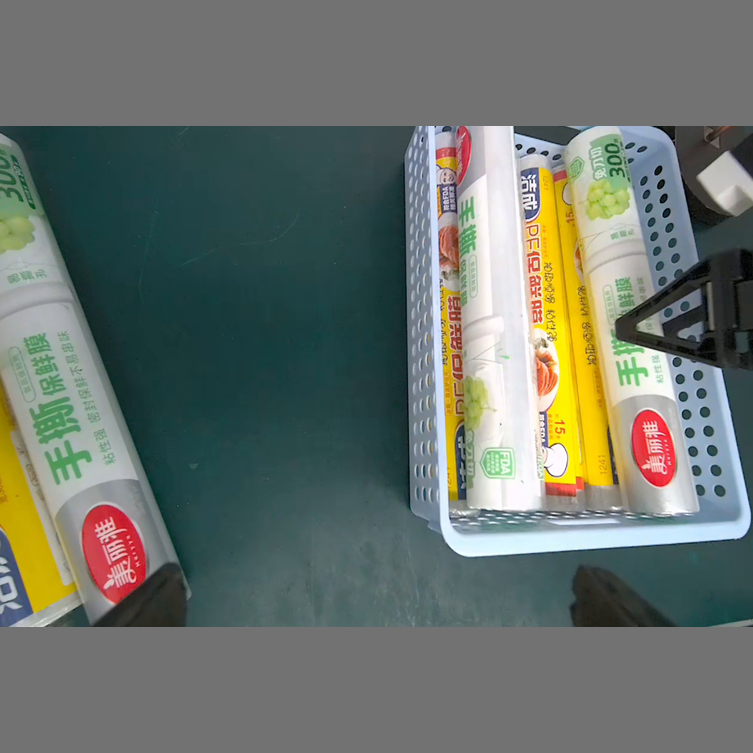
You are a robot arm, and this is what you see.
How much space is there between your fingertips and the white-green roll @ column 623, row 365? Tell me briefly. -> The gap is 11.2 inches.
